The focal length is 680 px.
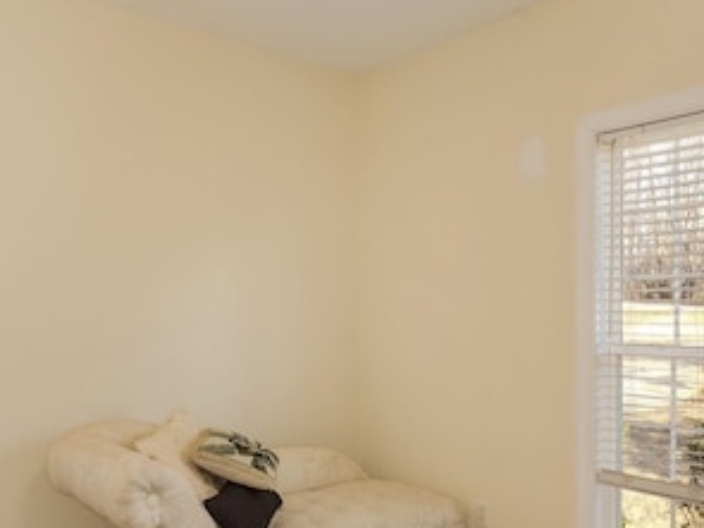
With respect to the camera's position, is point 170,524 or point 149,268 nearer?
point 170,524

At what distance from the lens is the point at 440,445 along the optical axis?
3778 mm

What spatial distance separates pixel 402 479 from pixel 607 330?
1.53 m

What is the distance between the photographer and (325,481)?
12.0 feet

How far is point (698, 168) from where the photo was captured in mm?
2938

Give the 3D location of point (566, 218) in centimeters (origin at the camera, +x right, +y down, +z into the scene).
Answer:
(100, -20, 329)

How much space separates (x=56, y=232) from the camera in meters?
3.13

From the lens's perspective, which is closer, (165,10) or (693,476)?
(693,476)

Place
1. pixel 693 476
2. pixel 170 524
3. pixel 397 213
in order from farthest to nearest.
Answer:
pixel 397 213, pixel 693 476, pixel 170 524

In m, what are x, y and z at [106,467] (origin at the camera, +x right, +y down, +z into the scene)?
(-0.93, 0.77, 2.43)

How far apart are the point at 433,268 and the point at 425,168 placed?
1.91ft

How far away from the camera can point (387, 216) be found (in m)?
4.21

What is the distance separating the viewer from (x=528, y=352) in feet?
11.1

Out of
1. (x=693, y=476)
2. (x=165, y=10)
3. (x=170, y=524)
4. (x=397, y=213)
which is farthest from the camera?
(x=397, y=213)

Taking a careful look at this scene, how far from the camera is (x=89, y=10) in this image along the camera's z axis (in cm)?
330

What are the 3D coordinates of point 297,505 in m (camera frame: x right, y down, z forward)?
(-0.27, 1.19, 3.23)

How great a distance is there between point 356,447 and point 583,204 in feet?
6.78

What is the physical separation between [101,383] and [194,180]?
118 centimetres

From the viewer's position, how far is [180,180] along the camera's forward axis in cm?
359

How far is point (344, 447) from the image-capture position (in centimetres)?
424

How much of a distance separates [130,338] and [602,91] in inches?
99.1

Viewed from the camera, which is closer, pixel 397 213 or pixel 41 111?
pixel 41 111

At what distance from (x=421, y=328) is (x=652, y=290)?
1.31 meters
